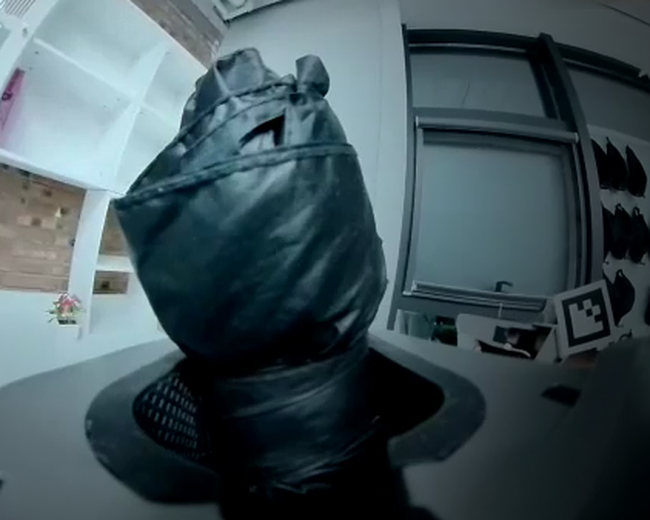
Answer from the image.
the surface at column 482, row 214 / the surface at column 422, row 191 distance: 30.5 centimeters.
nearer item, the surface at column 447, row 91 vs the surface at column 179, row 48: The surface at column 179, row 48.
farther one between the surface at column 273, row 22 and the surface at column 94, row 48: The surface at column 273, row 22.
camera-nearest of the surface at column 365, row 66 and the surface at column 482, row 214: The surface at column 365, row 66.
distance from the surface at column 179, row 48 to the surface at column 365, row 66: 80.9 centimeters.
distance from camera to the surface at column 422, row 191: 107.9 centimeters.
